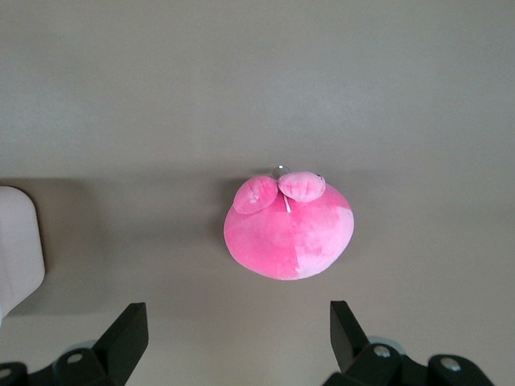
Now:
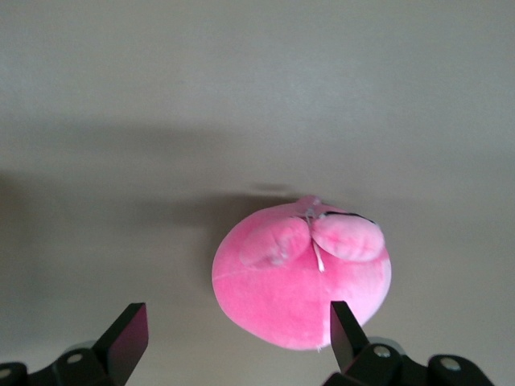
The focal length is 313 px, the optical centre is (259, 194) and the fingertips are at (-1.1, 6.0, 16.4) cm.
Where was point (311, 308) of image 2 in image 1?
[285, 238]
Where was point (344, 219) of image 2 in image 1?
[296, 172]
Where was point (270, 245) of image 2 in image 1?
[248, 191]
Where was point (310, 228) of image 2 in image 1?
[276, 182]
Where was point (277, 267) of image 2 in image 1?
[259, 212]
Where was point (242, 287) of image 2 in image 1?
[240, 231]
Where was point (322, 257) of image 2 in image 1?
[289, 203]
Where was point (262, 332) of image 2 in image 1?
[258, 264]
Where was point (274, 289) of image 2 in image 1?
[260, 228]
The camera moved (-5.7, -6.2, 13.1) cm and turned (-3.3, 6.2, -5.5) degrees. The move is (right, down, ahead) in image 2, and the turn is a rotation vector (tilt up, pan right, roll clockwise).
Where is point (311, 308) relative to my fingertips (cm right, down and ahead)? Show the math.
In image 1: (285, 238)
Lens distortion: small
Without the rotation = (285, 238) rotated by (3.3, -6.2, 5.5) degrees = (248, 220)
Parallax in y = 220 - 308 = -88 px
Pixels from centre = 220 - 194 = 26 px
Depth = (focal length · move down - pixels from centre · move ahead) / parallax = (313 · (-6.2) - 26 · 13.1) / (-88) = (-1940.6 - 340.6) / (-88) = -2281.2 / (-88) = 25.9 cm
Right of the camera = (x - centre x) · depth / focal length = (311 - 259) · 25.9 / 313 = 4.3 cm
Down from the camera = (y - centre y) · depth / focal length = (308 - 194) · 25.9 / 313 = 9.4 cm
From the fingertips = (right, down, depth) - fingertips = (4.3, 9.4, 25.9) - (-1.1, 6.0, 16.4) = (5.4, 3.4, 9.5) cm
Between the fingers? no
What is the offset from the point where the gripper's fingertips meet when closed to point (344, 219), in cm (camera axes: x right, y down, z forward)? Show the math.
In image 1: (296, 172)
Lens distortion: small
Without the rotation = (296, 172) rotated by (3.3, -6.2, 5.5) degrees = (265, 156)
Parallax in x = 265 - 344 = -79 px
Pixels from centre = 265 - 259 = 6 px
Depth = (focal length · move right - pixels from centre · move ahead) / parallax = (313 · (-5.7) - 6 · 13.1) / (-79) = (-1784.1 - 78.6) / (-79) = -1862.7 / (-79) = 23.6 cm
Right of the camera = (x - centre x) · depth / focal length = (344 - 259) · 23.6 / 313 = 6.4 cm
Down from the camera = (y - centre y) · depth / focal length = (219 - 194) · 23.6 / 313 = 1.9 cm
From the fingertips = (right, down, depth) - fingertips = (6.4, 1.9, 23.6) - (-1.1, 6.0, 16.4) = (7.5, -4.1, 7.2) cm
Between the fingers? no
